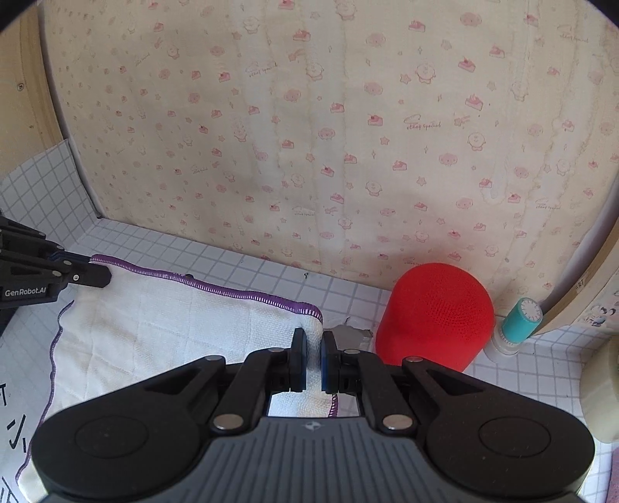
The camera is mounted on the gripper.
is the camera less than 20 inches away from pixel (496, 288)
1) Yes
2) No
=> 1
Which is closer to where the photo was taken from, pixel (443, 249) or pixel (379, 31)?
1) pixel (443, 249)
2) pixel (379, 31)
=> 2
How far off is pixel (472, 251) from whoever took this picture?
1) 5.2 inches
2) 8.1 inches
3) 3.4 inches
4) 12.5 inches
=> 2
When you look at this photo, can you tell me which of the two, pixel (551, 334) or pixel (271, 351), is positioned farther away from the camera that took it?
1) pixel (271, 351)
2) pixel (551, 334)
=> 2
